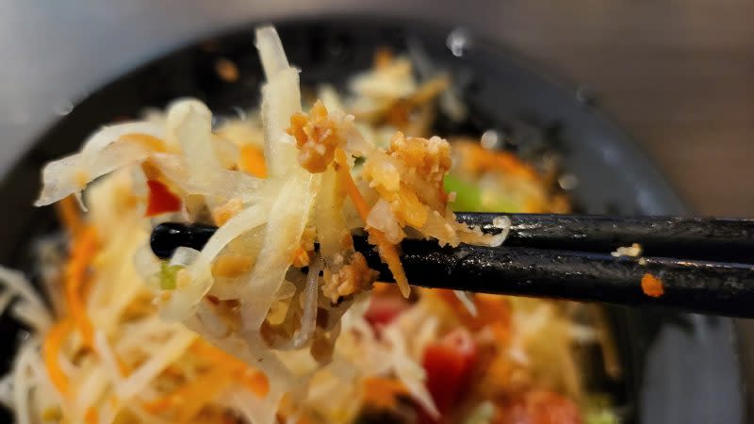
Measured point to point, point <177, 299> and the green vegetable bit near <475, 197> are ninety-seven millimetres apart.
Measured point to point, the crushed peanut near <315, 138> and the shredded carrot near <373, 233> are fourteen millimetres apart.
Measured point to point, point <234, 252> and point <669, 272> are fifty-four millimetres apart.
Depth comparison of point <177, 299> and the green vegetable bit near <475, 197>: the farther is the green vegetable bit near <475, 197>.
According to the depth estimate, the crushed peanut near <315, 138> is one hundred fourteen millimetres from the camera.
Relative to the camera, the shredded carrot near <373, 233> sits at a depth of one hundred sixteen millimetres.
